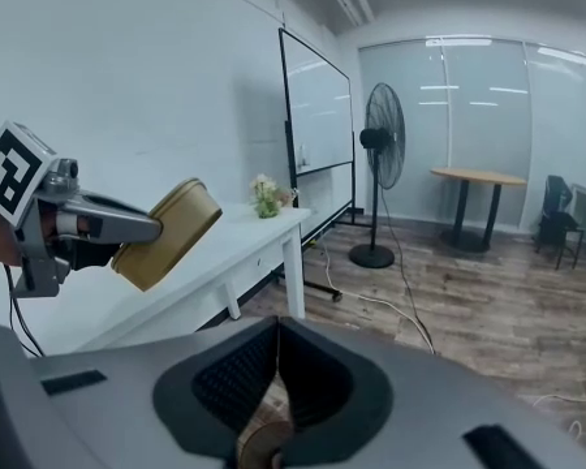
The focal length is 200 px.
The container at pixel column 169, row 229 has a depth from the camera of 20.3 centimetres.
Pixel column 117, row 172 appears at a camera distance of 59.3 centimetres.
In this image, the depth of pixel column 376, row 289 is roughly 137.0 centimetres.
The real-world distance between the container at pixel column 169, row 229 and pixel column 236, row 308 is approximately 114.1 centimetres.
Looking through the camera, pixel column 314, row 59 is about 111.6 centimetres away.
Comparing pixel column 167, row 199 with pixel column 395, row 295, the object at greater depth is pixel column 395, row 295.
